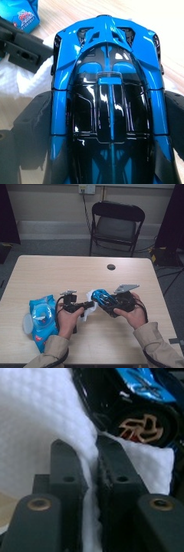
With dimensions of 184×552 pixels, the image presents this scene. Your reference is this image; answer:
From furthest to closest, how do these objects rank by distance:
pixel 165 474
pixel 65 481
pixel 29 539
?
pixel 165 474 → pixel 65 481 → pixel 29 539

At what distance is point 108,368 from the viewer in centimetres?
9.0

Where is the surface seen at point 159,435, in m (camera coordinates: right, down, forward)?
(0.023, -0.008, 0.099)

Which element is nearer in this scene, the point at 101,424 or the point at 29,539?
the point at 29,539

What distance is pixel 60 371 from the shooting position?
0.095 m

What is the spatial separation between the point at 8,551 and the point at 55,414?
50 mm

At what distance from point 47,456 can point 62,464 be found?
19mm

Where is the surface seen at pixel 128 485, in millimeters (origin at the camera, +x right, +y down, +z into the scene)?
(9, 6, 75)

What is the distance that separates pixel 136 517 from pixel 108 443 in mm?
31

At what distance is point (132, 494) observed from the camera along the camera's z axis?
2.98 inches

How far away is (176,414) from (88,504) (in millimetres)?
50

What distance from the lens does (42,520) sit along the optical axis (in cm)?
6.2

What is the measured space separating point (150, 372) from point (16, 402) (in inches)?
2.05

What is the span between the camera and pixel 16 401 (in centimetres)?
9.4

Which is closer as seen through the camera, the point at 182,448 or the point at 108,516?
the point at 108,516

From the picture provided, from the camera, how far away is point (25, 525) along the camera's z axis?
6.0 cm

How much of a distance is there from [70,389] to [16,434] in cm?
2.6

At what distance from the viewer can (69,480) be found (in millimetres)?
77

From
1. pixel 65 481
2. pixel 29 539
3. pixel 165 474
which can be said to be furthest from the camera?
pixel 165 474

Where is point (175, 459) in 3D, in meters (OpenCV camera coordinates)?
(0.034, 0.000, 0.120)

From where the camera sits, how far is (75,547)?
3.19 inches

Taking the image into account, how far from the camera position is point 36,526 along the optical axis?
6.0cm

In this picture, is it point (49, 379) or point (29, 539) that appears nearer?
point (29, 539)
